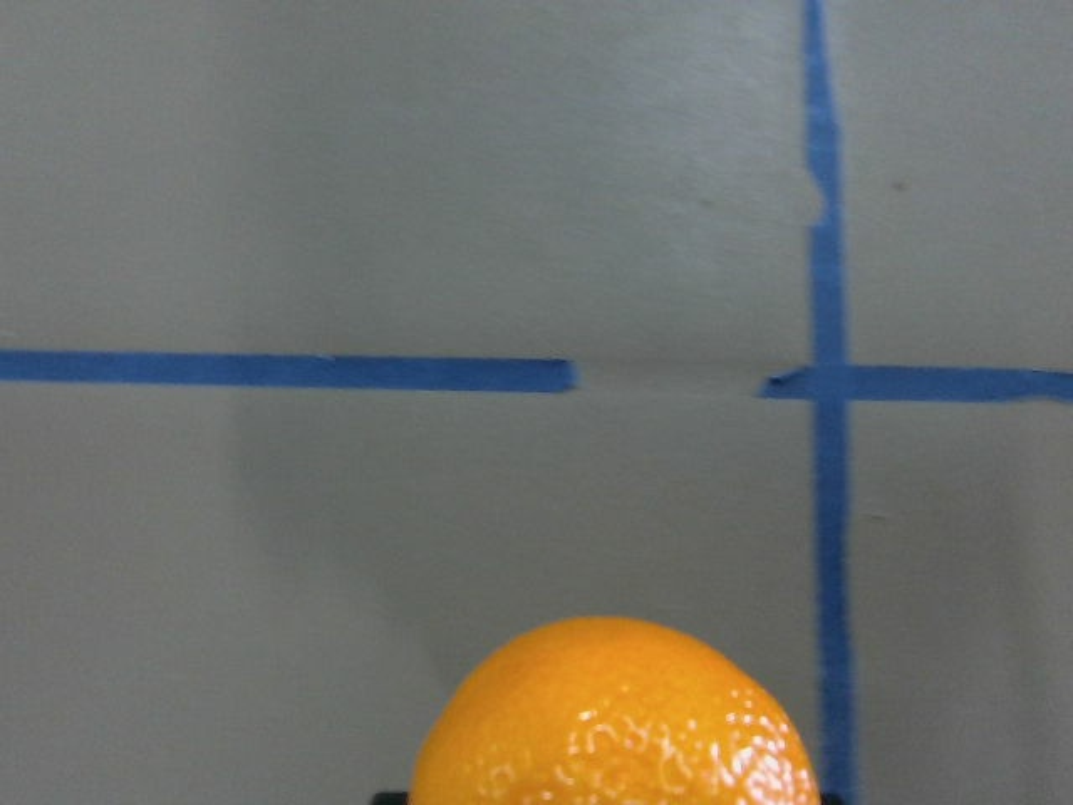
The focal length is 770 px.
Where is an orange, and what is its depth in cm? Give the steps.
Pixel: (594, 711)
Edge pixels: (445, 711), (782, 711)
Size in pixels = 782 - 445 = 337 px
Actual size ≈ 7.2 cm
Depth = focal length × actual size / size in pixels = 770 × 7.2 / 337 = 16.5 cm
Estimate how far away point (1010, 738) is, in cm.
20.8
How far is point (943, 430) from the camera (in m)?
0.217
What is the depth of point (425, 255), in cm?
23.3
